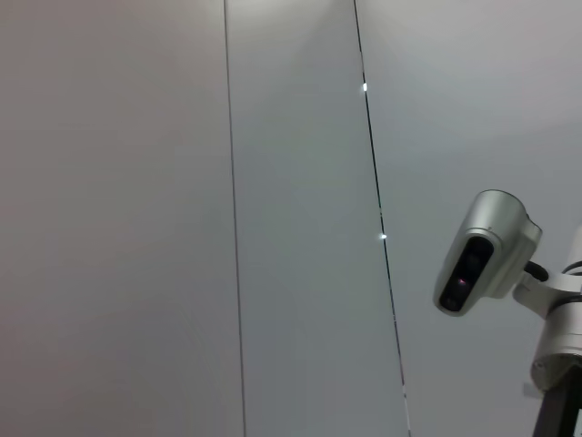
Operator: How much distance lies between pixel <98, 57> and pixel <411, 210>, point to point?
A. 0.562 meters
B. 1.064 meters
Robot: A. 0.562 meters
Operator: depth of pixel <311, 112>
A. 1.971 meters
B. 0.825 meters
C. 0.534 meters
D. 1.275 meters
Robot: B. 0.825 meters
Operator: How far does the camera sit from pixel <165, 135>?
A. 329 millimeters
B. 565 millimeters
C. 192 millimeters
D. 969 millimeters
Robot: B. 565 millimeters
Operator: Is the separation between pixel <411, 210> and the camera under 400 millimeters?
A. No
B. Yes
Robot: A. No
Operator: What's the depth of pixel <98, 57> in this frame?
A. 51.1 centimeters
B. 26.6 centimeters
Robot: A. 51.1 centimeters
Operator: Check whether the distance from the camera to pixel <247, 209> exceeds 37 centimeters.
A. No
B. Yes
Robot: B. Yes
